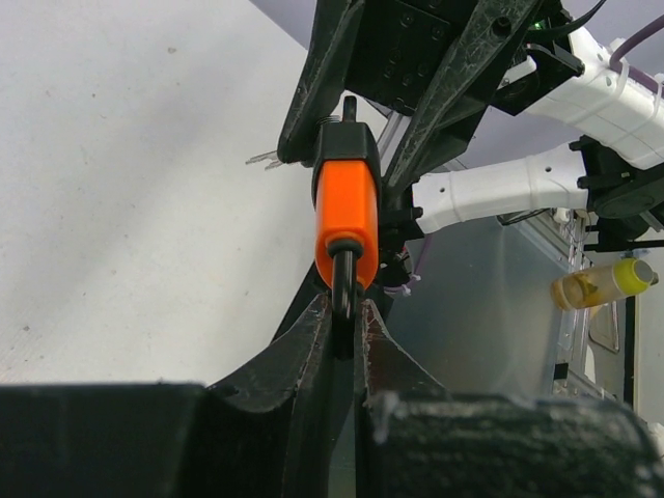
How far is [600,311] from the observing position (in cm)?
242.1

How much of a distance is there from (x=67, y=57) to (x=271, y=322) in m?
0.40

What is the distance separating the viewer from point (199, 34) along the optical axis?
66.0 cm

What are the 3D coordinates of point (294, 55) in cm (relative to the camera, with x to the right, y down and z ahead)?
(-6.0, -31.5, 74.0)

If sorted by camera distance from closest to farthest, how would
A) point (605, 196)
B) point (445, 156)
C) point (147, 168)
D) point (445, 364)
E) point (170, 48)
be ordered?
1. point (445, 156)
2. point (605, 196)
3. point (147, 168)
4. point (170, 48)
5. point (445, 364)

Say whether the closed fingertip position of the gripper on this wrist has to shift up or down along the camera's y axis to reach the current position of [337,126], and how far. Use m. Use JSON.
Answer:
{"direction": "up", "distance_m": 0.058}

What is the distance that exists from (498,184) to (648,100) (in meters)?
0.17

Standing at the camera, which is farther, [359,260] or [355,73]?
[355,73]

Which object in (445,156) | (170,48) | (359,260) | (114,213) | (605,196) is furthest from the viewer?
(170,48)

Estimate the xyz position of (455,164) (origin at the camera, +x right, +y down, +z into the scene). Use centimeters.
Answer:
(23.9, -16.2, 85.1)

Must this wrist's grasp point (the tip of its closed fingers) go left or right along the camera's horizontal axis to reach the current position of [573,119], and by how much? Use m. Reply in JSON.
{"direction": "right", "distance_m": 0.195}

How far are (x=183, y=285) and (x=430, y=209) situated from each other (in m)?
0.30

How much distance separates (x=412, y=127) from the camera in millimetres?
172

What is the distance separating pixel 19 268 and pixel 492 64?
479mm

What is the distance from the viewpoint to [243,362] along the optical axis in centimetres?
54.0

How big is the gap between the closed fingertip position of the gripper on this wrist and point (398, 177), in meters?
0.05

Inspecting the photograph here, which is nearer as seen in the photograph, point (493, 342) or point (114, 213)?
point (114, 213)

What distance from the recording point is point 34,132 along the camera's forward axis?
0.51 meters

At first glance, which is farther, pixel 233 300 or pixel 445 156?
pixel 233 300

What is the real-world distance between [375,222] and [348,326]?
0.109ft

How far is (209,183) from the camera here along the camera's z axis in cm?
59.3

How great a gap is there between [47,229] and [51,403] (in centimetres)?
53.1

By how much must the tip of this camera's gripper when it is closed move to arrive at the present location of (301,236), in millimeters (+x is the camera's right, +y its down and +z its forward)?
(-47, -37, 487)

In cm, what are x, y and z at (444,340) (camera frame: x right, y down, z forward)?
(18.0, 14.6, 70.4)

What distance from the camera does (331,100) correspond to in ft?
0.63

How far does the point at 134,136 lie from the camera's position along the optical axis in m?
0.56

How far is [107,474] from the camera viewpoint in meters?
0.03
